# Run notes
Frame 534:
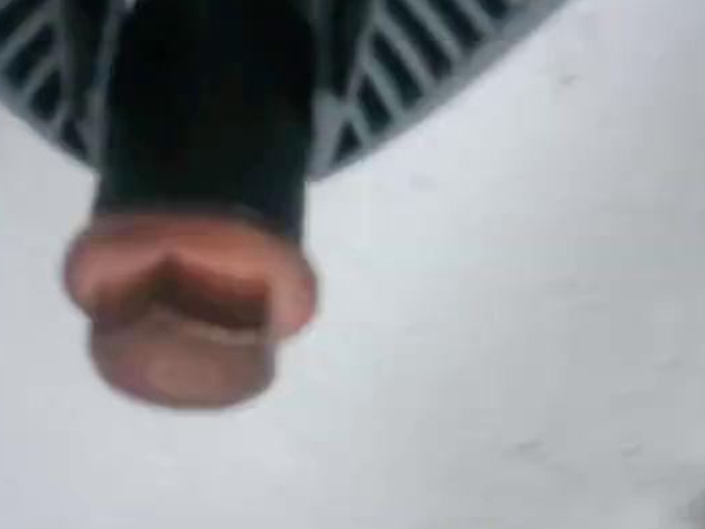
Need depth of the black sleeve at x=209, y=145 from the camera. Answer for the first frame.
around 0.052 meters

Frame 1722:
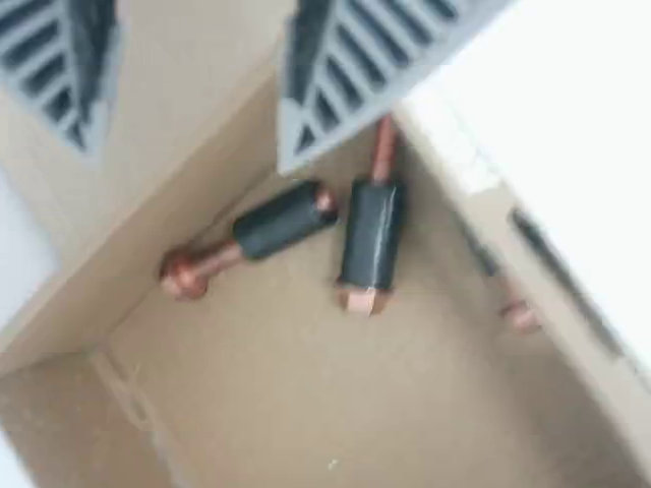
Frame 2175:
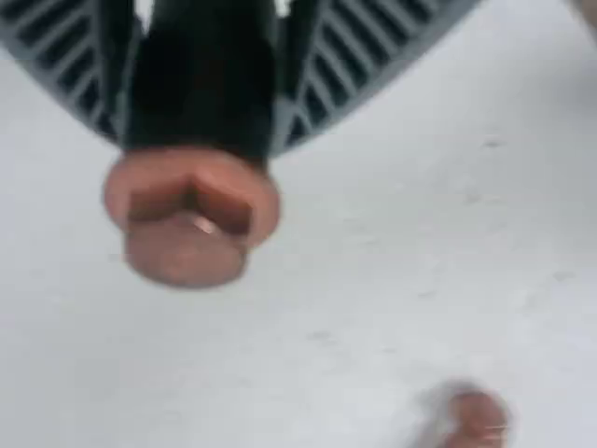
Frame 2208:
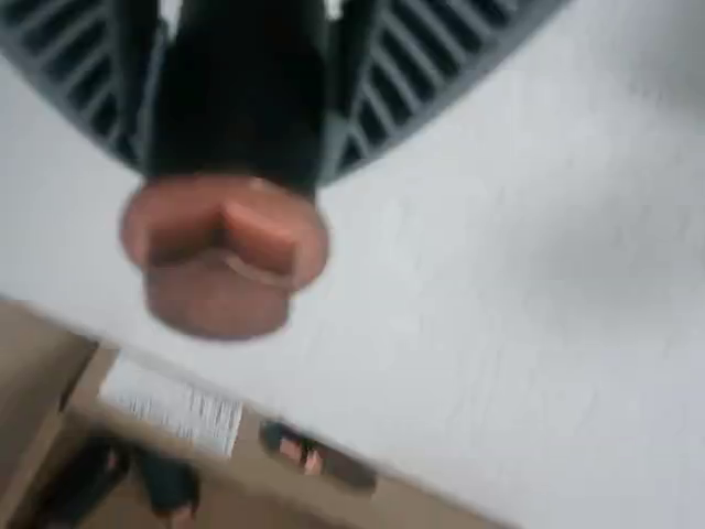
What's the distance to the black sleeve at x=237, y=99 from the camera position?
around 0.072 meters

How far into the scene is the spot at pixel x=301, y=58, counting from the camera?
around 0.079 meters

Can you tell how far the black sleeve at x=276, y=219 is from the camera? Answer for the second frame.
around 0.210 meters

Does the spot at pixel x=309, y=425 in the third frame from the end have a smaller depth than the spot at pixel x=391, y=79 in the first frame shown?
no

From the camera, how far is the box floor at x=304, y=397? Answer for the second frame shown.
around 0.221 meters

